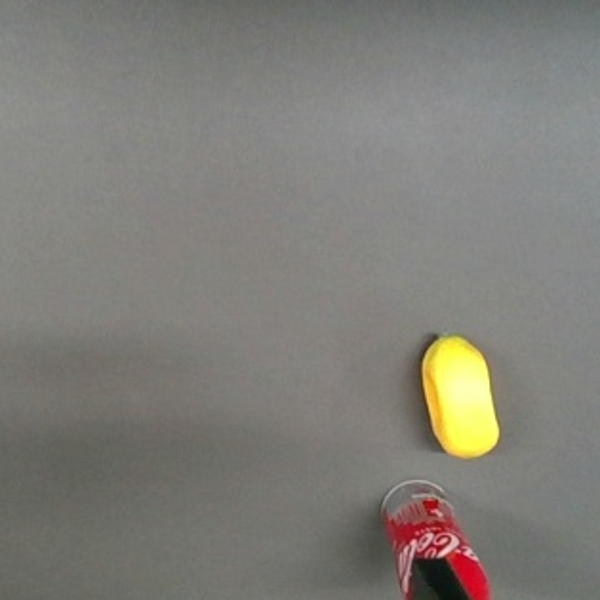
- Do you know how wide the yellow lemon seen at x=454, y=366 is? Reply in plain English.
- Around 4.1 cm, I'd say.
- So how long's the yellow lemon seen at x=454, y=366? Reply in plain English.
- around 8.4 cm
- What's the depth of the yellow lemon seen at x=454, y=366 in this frame? Reply in plain English.
- It's about 48.5 cm away.
